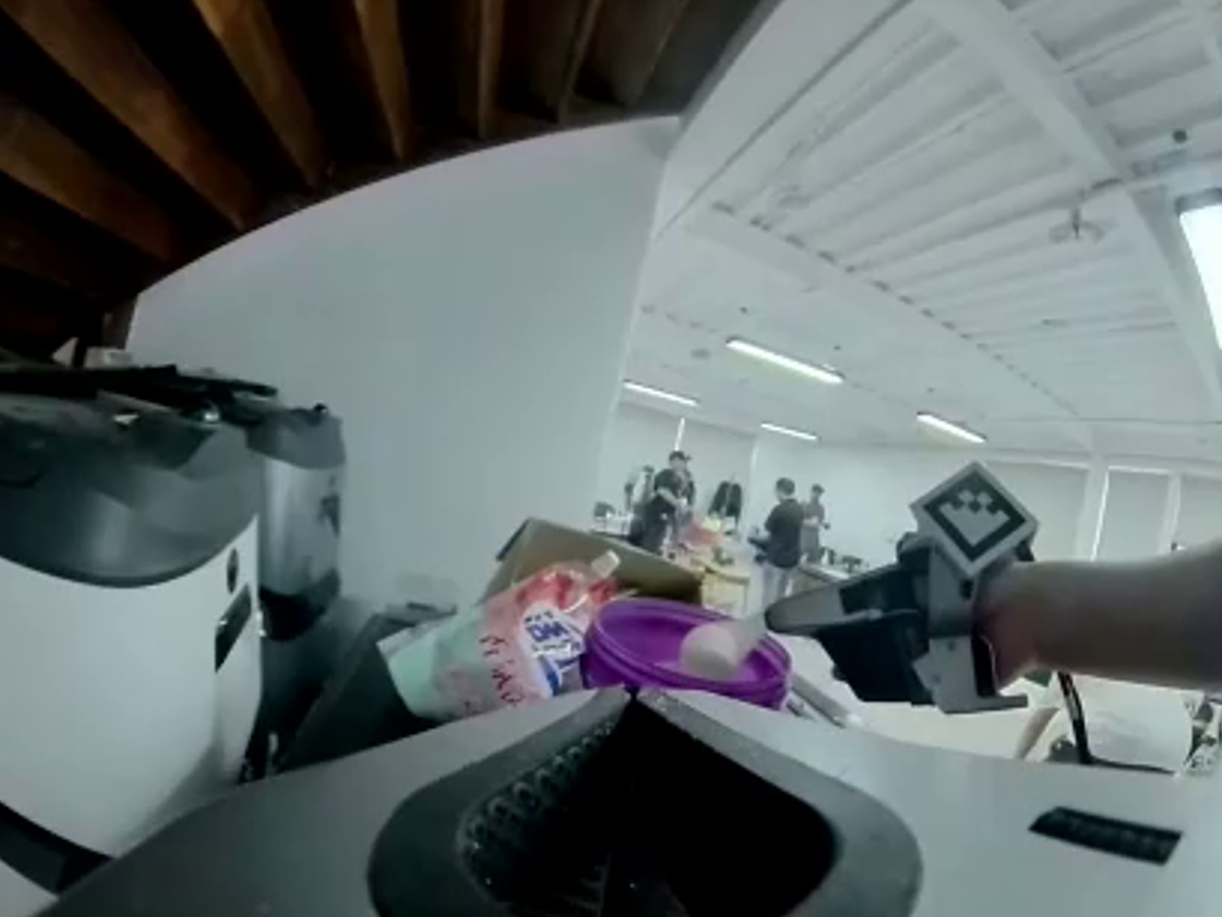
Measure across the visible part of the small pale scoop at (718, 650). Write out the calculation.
Actual size ≈ 6.0 cm
Edge pixels: (678, 655), (755, 646)
Apparent size = √((755 − 678)² + (655 − 646)²) = 78 px
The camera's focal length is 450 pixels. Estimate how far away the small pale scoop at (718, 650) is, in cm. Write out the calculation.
Depth = focal length × actual size / apparent size = 450 × 6.0 / 78 = 34.6 cm
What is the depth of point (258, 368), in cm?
120.1
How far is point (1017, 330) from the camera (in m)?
2.533
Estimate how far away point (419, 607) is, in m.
1.049
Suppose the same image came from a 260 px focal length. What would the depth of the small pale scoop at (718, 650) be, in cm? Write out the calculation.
Depth = focal length × actual size / apparent size = 260 × 6.0 / 78 = 20.0 cm
